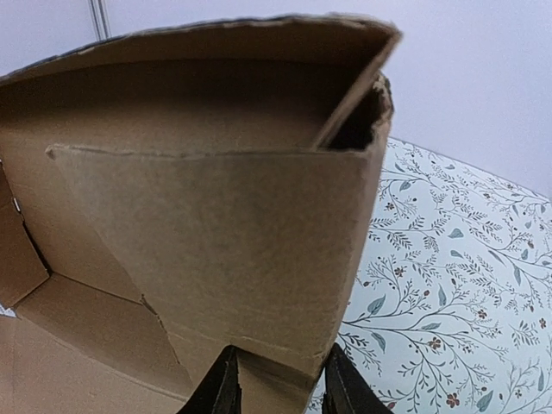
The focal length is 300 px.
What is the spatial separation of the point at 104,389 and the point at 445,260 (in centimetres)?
42.4

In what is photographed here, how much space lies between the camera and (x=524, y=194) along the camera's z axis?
0.47 meters

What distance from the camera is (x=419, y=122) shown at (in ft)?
1.65

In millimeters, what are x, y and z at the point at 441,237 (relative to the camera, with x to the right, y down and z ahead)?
(247, 49, 395)

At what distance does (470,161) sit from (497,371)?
1.331 feet

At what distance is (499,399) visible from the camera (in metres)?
0.23

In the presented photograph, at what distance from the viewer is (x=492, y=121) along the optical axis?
430 millimetres

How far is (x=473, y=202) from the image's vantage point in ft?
1.46

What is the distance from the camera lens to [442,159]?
1.695ft

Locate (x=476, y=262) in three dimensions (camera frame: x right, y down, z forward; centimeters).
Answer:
(29.7, 8.5, 36.4)

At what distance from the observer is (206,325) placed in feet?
0.29

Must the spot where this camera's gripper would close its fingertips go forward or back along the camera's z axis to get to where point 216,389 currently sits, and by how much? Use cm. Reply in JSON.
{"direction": "back", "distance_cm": 2.8}

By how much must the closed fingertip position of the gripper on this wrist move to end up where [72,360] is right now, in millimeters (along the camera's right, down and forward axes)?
(-160, 68, 74)

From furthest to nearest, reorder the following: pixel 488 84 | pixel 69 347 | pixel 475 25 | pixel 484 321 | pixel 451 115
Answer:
pixel 451 115 → pixel 488 84 → pixel 475 25 → pixel 484 321 → pixel 69 347

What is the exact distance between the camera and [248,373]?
9.8 cm

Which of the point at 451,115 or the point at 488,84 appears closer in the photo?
the point at 488,84

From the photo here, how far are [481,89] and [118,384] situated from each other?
2.051 ft

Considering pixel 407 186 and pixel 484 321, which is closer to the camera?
pixel 484 321

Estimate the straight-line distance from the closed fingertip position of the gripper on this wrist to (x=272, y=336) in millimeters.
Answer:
20

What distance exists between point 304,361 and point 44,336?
0.770ft

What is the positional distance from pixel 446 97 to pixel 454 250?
0.27 m

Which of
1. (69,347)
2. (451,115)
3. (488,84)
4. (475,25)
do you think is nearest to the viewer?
(69,347)

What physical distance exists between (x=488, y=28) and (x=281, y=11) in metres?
0.36

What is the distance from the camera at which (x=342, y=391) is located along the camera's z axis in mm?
65

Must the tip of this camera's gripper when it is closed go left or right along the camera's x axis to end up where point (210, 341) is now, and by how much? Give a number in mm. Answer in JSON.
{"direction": "left", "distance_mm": 25}

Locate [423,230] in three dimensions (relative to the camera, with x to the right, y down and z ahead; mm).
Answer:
(219, 38, 402)

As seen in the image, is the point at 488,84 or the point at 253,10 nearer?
the point at 488,84
